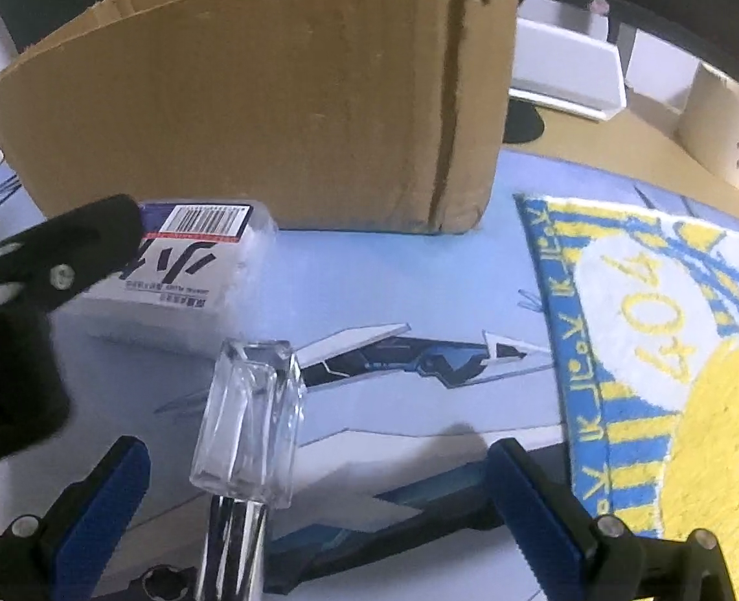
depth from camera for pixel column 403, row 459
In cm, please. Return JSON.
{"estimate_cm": 11.6}

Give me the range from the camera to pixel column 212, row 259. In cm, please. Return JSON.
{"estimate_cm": 12.2}

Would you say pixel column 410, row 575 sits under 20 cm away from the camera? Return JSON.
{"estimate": true}

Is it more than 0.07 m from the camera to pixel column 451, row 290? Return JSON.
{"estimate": true}

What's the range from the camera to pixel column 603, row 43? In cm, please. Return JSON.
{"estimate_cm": 20.4}

